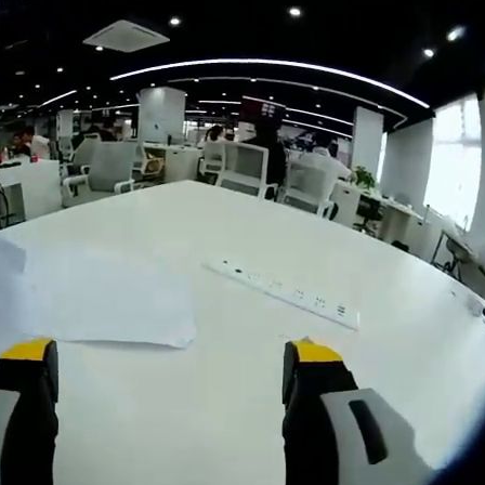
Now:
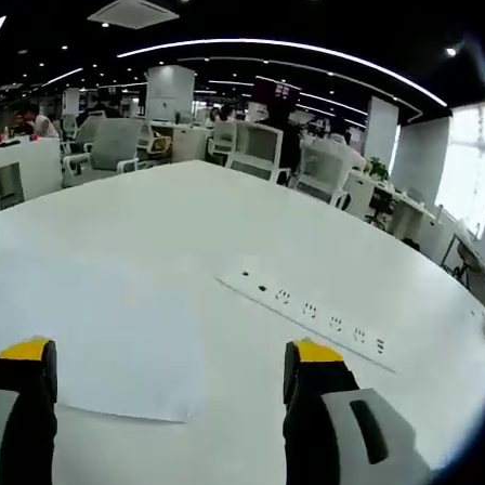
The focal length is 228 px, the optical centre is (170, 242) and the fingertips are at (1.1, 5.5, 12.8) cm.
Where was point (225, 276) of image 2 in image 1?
[215, 265]
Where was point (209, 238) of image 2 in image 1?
[201, 240]
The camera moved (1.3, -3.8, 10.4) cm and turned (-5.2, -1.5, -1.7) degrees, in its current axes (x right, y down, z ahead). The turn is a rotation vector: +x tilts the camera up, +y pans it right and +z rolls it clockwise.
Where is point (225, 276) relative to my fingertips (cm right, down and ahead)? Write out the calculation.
Same point in image 1: (215, 265)
Lens distortion: small
With the camera's turn undone = (215, 265) rotated by (5.2, 1.5, 1.7) degrees = (221, 246)
Disparity in y = 246 − 276 = -30 px
Pixels from centre = 246 − 242 = 4 px
Depth = (focal length × move down − pixels from centre × move ahead) / disparity = (228 × (-3.8) − 4 × 10.4) / (-30) = (-866.4 − 41.6) / (-30) = -908 / (-30) = 30.3 cm
Right of the camera ≈ 7.6 cm
Down from the camera ≈ 4.7 cm
Offset = (right, down, depth) − fingertips = (7.6, 4.7, 30.3) − (1.1, 5.5, 12.8) = (6.5, -0.8, 17.5) cm
Between the fingers? no
